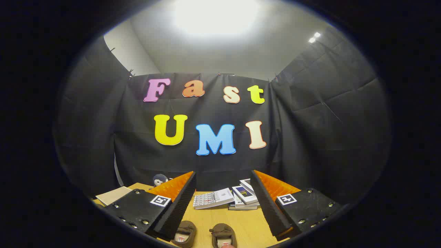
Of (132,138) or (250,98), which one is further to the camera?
(250,98)

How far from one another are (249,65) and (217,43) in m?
0.879

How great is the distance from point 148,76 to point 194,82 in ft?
2.055

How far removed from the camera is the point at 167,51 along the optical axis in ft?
5.378

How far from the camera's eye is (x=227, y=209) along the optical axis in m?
0.461

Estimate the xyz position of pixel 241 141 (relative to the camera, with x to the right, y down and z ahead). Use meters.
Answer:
(0.162, 0.140, 1.020)

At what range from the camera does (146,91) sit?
972 mm

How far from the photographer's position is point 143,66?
1388 mm

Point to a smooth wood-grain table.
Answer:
[223,220]

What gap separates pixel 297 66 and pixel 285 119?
0.632 m

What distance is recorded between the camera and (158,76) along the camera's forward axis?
41.35 inches

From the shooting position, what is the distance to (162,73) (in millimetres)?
1072

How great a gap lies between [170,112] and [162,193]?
1050mm

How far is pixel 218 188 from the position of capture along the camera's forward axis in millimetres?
864

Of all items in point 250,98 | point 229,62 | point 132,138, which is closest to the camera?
point 132,138

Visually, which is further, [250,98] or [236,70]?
[236,70]

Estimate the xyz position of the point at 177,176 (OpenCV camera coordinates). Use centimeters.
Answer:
(-40.0, 48.0, 84.2)

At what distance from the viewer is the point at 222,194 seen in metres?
0.550
